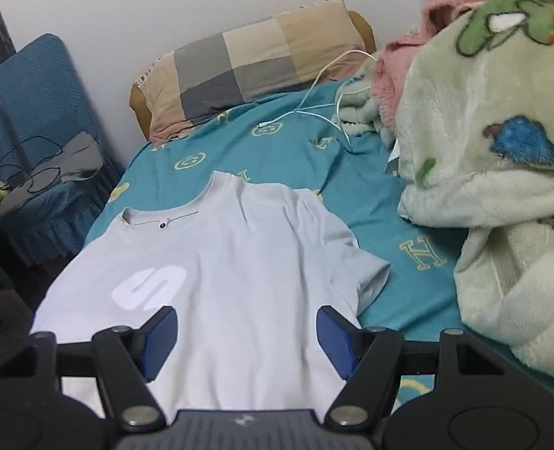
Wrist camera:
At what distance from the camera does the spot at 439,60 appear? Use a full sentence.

The spot at 439,60 is at a depth of 34.6 cm.

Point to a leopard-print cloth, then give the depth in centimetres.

This image doesn't seem to have a leopard-print cloth in it.

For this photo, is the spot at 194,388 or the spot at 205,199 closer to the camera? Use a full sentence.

Of the spot at 194,388 and the spot at 205,199, the camera is closer to the spot at 194,388.

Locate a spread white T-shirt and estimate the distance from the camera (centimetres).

236,267, 40.1 cm

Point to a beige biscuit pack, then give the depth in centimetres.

I can't see the beige biscuit pack here.

